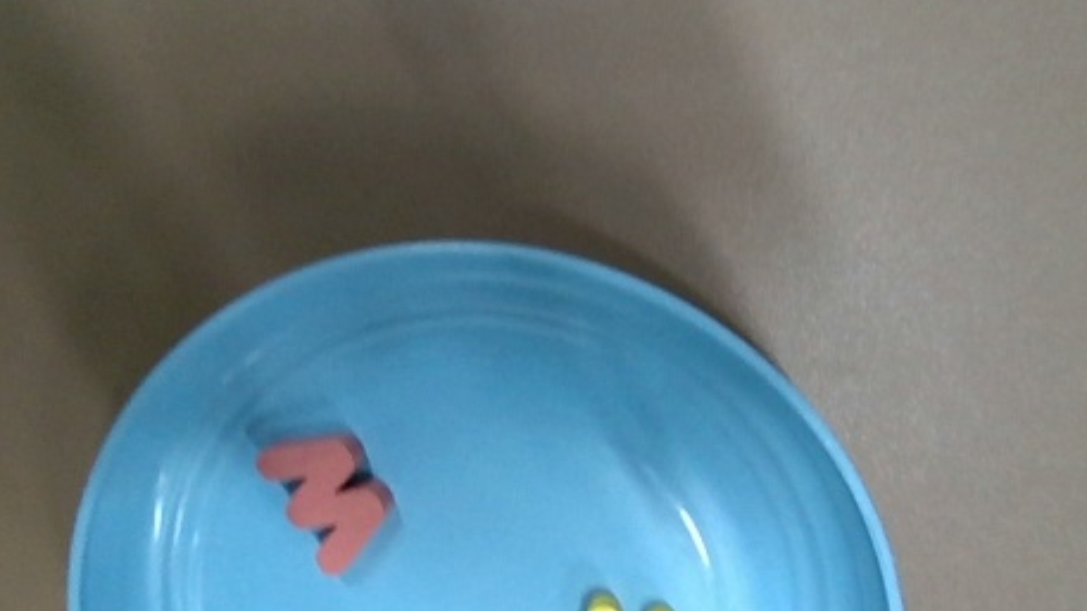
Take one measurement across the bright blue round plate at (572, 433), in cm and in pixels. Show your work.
Actual size ≈ 19.1 cm
Edges: (72, 599), (897, 599)
Size in pixels = 897 − 72 = 825 px
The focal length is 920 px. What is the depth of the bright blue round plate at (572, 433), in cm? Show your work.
Depth = focal length × actual size ÷ size in pixels = 920 × 19.1 ÷ 825 = 21.3 cm
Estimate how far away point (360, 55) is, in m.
0.208
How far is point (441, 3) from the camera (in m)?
0.204
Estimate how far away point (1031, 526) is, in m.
0.219
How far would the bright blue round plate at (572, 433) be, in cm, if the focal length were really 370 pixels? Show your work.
Depth = focal length × actual size ÷ size in pixels = 370 × 19.1 ÷ 825 = 8.6 cm
